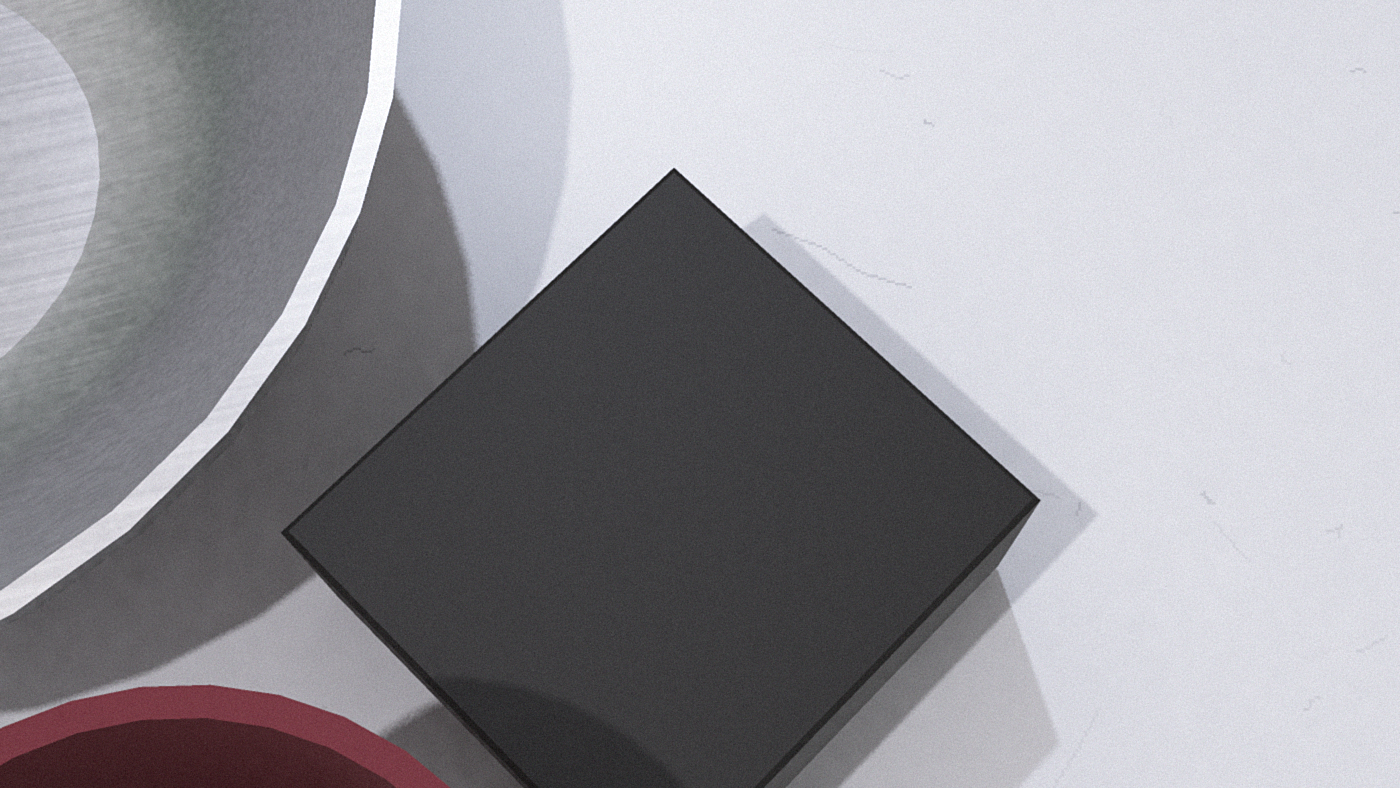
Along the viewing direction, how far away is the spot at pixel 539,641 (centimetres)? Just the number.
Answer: 22.9
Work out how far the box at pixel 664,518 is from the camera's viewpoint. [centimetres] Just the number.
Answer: 23.3
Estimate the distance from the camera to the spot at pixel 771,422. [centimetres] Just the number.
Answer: 23.7
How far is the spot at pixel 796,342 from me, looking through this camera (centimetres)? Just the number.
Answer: 24.0
